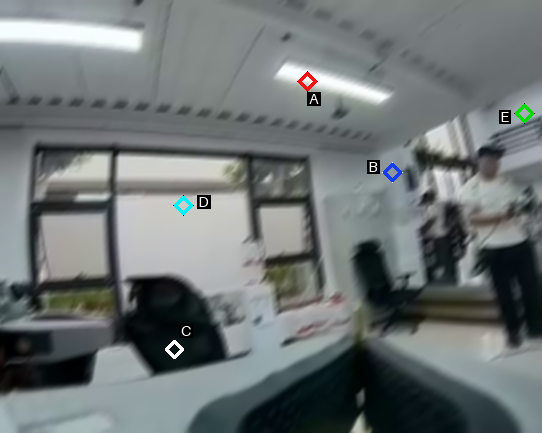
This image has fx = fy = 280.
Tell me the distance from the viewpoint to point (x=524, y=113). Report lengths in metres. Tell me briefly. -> The camera depth at point (x=524, y=113) is 4.44 metres.
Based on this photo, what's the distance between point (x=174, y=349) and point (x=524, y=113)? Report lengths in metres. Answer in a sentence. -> A straight line from point (x=174, y=349) to point (x=524, y=113) would be 7.57 metres long.
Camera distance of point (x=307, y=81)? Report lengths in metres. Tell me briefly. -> Point (x=307, y=81) appears at a camera distance of 2.24 metres.
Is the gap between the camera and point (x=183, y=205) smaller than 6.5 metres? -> Yes
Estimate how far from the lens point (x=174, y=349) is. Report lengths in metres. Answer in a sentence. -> The estimated depth of point (x=174, y=349) from the camera is 0.98 metres.
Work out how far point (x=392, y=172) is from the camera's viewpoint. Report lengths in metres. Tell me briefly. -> The depth of point (x=392, y=172) is 4.85 metres.
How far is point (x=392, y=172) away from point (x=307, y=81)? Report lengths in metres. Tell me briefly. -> The distance separating point (x=392, y=172) and point (x=307, y=81) is roughly 3.29 metres.
